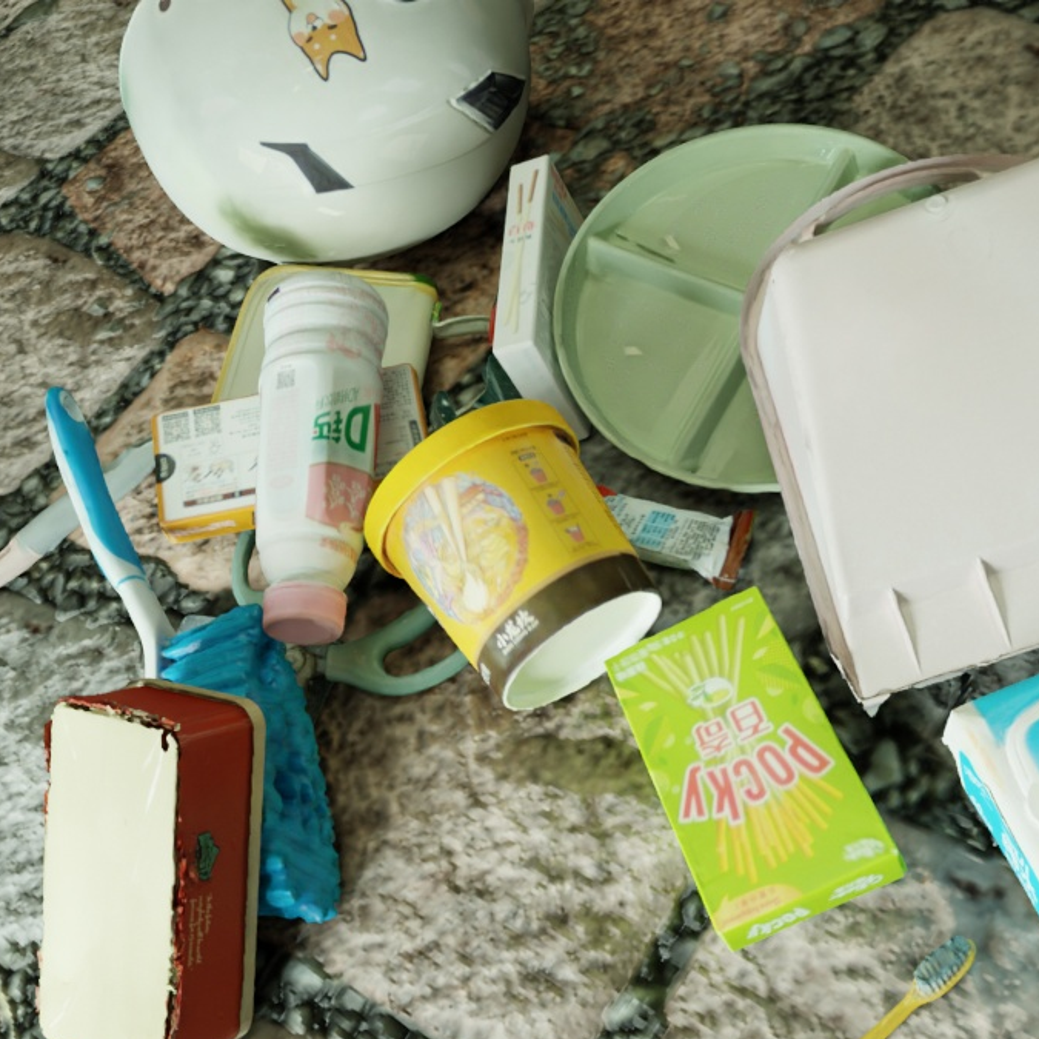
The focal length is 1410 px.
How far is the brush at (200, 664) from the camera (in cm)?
72.6
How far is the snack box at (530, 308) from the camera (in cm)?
82.8
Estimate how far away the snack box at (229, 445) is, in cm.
79.1
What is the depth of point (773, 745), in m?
0.636
